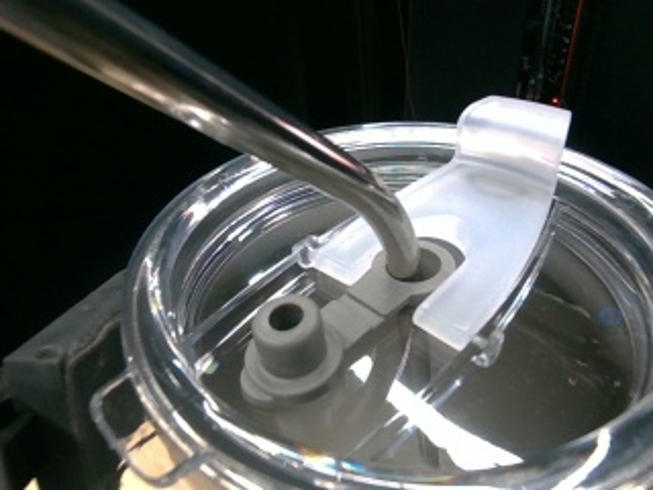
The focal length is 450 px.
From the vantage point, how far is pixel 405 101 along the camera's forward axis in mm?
1556

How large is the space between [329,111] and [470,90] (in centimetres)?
48.9

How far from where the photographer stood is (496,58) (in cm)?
138.7

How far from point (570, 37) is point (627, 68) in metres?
0.29

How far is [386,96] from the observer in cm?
151.6

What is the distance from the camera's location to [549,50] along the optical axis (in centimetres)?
170.8

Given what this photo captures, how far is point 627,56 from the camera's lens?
4.764 feet

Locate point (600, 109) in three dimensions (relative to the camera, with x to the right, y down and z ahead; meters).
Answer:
(1.047, -0.517, 1.616)

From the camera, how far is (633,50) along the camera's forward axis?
1425 mm

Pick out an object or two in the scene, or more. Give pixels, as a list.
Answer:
- bent metal straw (229, 113)
- clear lid (576, 337)

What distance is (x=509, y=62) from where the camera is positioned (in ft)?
4.55

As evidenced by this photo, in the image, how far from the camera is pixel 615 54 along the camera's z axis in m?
1.50

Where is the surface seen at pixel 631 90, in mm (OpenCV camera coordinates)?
(1067, -539, 1474)

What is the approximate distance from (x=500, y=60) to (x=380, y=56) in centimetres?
38.7
